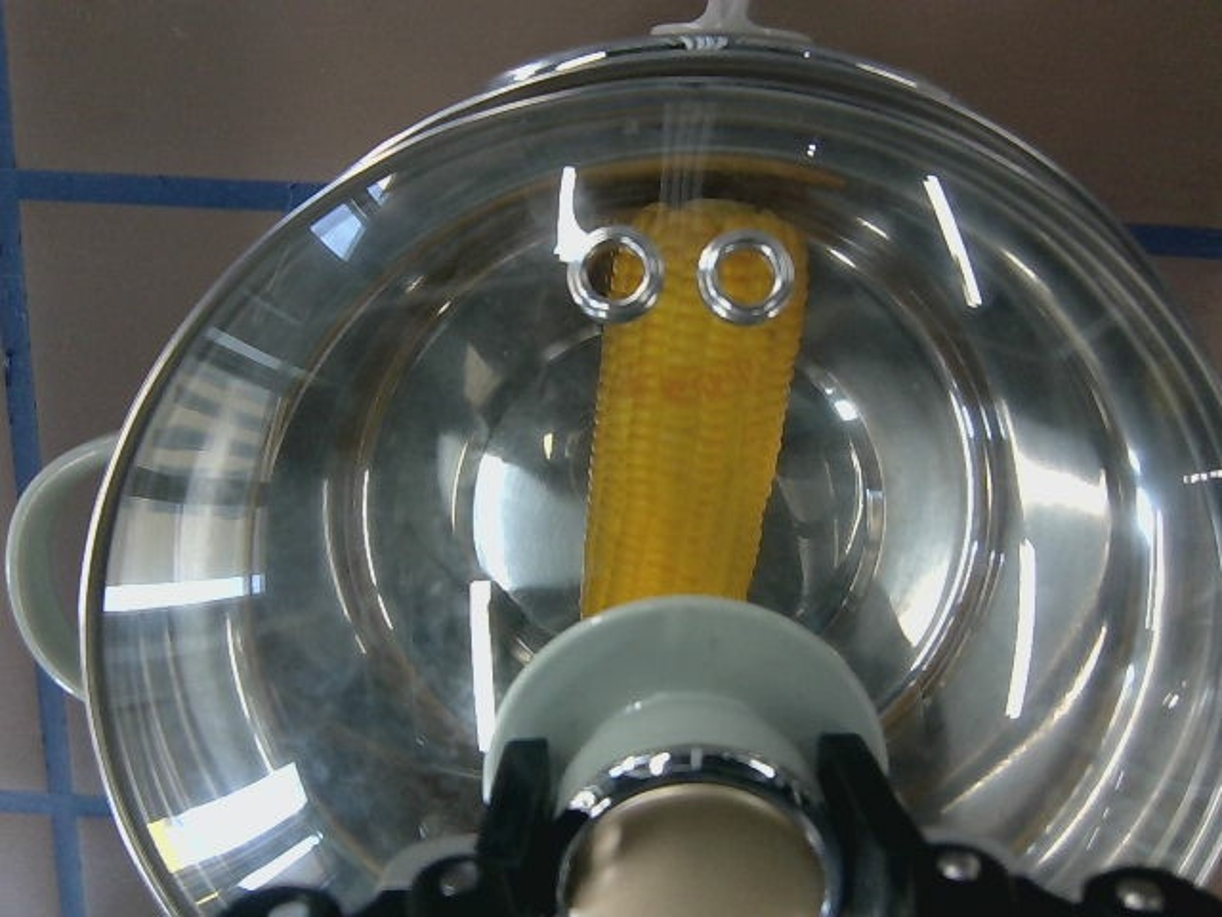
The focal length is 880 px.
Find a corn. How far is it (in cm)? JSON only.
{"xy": [686, 459], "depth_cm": 22.3}
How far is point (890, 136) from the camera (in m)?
0.169
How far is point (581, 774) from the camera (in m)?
0.137
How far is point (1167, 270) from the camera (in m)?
0.305
